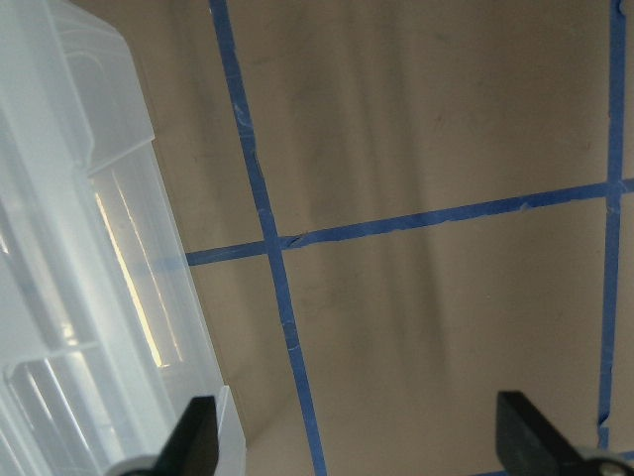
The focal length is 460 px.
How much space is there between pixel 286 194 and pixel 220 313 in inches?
4.06

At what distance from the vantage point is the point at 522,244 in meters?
0.326

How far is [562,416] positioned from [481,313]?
0.124m

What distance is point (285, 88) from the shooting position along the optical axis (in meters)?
0.289

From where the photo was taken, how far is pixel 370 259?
328mm

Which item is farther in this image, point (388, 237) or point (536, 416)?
point (388, 237)

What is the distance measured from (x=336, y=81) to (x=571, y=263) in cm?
21.1

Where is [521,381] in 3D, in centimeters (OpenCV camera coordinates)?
(16.0, 11.3, 36.4)

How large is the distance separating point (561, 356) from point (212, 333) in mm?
269

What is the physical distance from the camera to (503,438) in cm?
13.9

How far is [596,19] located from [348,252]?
0.695ft

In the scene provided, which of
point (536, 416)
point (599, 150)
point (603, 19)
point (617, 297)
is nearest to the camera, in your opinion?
point (536, 416)

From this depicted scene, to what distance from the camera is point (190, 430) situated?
0.123 meters

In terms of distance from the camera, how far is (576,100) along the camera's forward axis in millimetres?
294

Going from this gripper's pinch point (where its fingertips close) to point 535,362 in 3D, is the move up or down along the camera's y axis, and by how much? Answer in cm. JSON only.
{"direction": "down", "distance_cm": 3.9}

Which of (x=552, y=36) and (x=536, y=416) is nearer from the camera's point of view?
(x=536, y=416)

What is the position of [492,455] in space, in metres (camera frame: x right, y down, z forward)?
(0.147, 0.184, 0.389)

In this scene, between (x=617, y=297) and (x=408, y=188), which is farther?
(x=617, y=297)

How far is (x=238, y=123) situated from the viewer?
296mm

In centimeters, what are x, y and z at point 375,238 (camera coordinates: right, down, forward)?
(4.0, 0.0, 32.3)

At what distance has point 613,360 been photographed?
0.359 m

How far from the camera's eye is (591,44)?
0.283m

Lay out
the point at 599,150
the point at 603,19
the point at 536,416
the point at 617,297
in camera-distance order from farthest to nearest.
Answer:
1. the point at 617,297
2. the point at 599,150
3. the point at 603,19
4. the point at 536,416

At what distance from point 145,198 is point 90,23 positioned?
108 millimetres

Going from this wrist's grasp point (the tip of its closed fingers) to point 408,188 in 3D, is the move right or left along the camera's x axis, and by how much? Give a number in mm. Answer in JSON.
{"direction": "right", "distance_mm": 49}

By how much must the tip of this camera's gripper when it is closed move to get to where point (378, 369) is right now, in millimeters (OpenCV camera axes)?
(35, 44, 199)

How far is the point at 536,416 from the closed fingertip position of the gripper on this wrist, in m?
0.059
